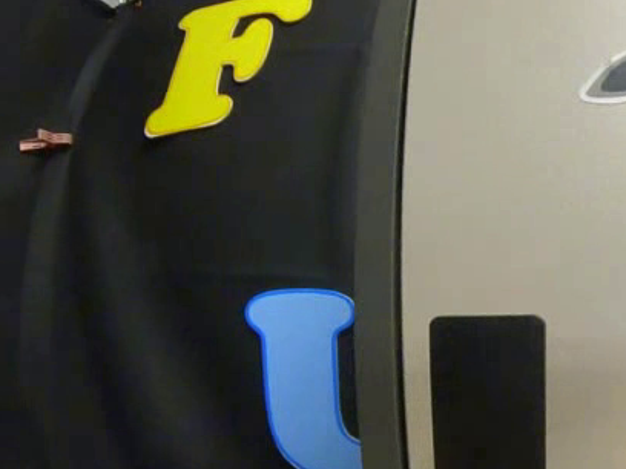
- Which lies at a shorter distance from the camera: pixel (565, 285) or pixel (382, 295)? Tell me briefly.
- Of pixel (565, 285) and pixel (382, 295), the lower depth value goes to pixel (565, 285).
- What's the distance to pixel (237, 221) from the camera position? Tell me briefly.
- The camera sees pixel (237, 221) at a depth of 0.717 meters.
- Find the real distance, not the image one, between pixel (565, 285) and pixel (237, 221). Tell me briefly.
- The estimated distance from pixel (237, 221) to pixel (565, 285) is 0.616 meters.
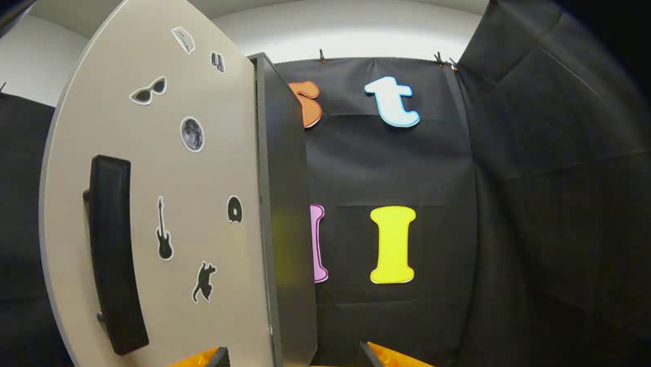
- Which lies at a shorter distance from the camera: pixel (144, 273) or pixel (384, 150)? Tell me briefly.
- Of pixel (144, 273) and pixel (384, 150), the lower depth value goes to pixel (144, 273).
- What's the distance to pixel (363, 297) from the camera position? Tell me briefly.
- The camera sees pixel (363, 297) at a depth of 0.807 meters.
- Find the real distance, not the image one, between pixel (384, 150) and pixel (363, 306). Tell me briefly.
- The estimated distance from pixel (363, 306) to pixel (384, 150) is 0.617 meters.
